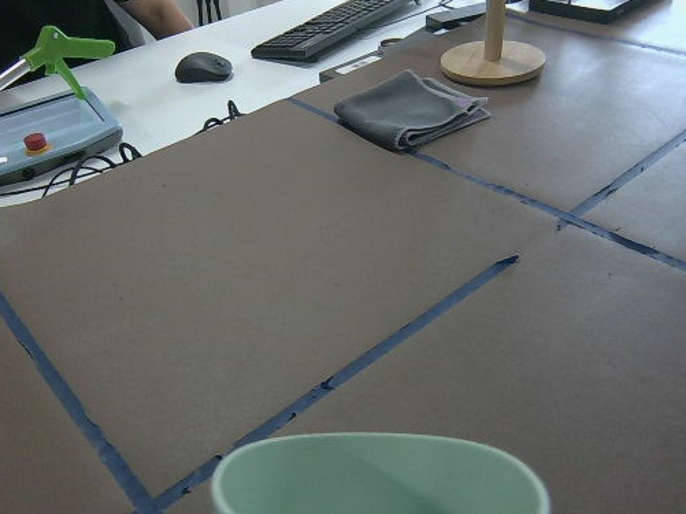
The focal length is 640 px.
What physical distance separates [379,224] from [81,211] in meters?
0.29

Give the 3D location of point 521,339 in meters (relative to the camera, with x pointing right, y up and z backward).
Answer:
(0.120, -0.055, -0.431)

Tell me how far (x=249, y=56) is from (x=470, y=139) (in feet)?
2.22

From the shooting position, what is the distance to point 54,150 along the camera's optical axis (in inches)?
34.52

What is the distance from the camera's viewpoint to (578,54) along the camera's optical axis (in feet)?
2.75

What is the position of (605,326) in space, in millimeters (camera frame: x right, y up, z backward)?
(177, -47, -435)

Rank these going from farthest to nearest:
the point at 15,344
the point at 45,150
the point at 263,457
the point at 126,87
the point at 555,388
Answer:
the point at 126,87 → the point at 45,150 → the point at 15,344 → the point at 555,388 → the point at 263,457

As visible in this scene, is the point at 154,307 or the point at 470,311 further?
the point at 154,307

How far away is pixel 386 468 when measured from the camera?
16.5 cm

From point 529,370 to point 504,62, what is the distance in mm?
510

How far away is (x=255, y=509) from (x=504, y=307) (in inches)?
13.19

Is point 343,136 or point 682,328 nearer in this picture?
point 682,328

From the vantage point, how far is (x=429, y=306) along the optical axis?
465 millimetres

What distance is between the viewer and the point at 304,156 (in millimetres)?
669

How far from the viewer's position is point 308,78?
1107mm

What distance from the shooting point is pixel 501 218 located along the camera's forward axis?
550 mm

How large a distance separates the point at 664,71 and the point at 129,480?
73.5 centimetres

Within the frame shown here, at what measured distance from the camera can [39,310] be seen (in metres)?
0.49

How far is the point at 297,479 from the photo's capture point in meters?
0.16

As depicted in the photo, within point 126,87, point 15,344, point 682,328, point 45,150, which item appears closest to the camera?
point 682,328

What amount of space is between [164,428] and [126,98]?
2.799 feet

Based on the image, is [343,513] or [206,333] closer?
[343,513]

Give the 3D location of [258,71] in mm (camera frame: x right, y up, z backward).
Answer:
(-154, 334, -1156)
